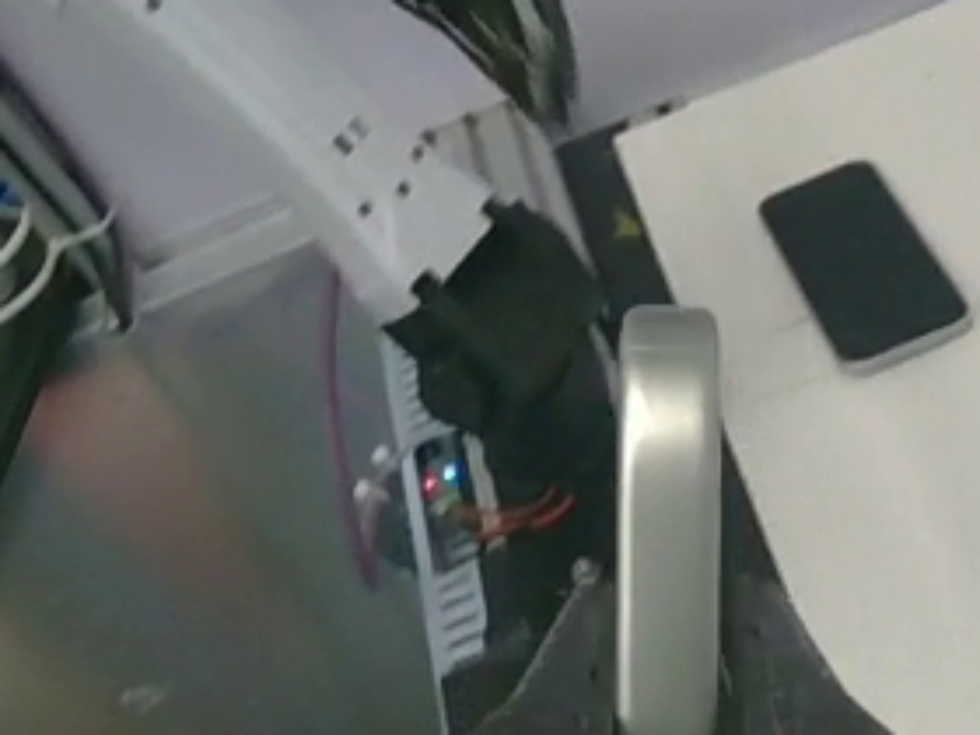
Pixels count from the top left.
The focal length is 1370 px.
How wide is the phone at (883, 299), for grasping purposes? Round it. 7 cm
